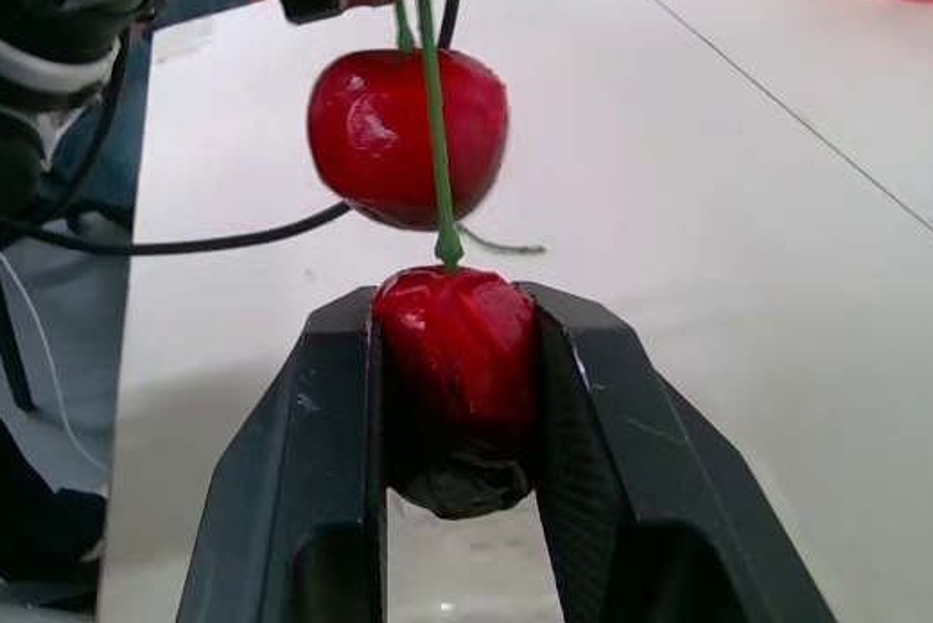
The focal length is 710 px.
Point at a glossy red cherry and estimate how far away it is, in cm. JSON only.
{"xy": [458, 329], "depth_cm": 7.9}
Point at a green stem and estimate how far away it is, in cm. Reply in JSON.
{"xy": [449, 250], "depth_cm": 9.5}
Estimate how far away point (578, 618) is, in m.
0.07
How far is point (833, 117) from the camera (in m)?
0.38
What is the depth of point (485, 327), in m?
0.08
